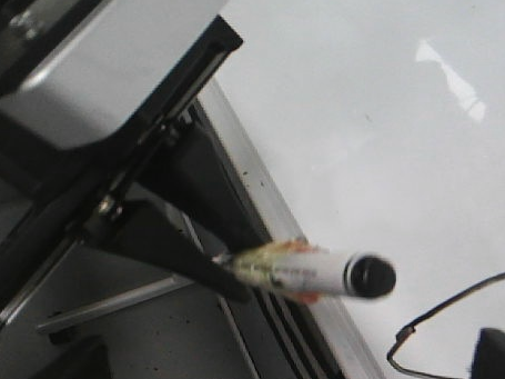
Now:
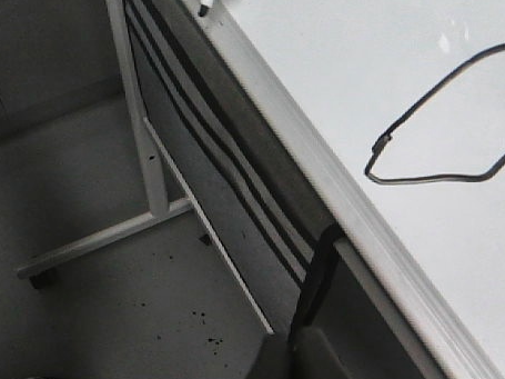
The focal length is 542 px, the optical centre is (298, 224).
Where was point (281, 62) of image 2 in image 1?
[315, 233]
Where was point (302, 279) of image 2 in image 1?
out of view
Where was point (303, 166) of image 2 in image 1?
[328, 338]
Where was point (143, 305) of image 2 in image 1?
[155, 369]
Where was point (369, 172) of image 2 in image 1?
[390, 358]
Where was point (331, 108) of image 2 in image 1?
hidden
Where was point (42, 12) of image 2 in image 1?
hidden
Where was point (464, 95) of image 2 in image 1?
[486, 307]
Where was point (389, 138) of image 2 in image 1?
[412, 330]
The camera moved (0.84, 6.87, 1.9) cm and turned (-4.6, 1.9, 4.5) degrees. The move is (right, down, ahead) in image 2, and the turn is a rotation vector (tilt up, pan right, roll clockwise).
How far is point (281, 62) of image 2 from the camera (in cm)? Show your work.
Same point in image 1: (315, 233)
Lens distortion: small
With the camera's turn undone = (315, 233) rotated by (4.6, -1.9, -4.5) degrees = (296, 189)
Disparity in y = 189 - 62 = 127 px
Pixels from centre = 189 - 224 = -35 px
Depth = (focal length * move down - pixels from centre * move ahead) / disparity = (542 * 6.87 - (-35) * 1.9) / 127 = (3723.54 - (-66.5)) / 127 = 3790.04 / 127 = 29.8 cm
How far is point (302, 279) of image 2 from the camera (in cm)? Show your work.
Same point in image 1: out of view, so can't triangulate
Depth by eye ≈ 47.9 cm
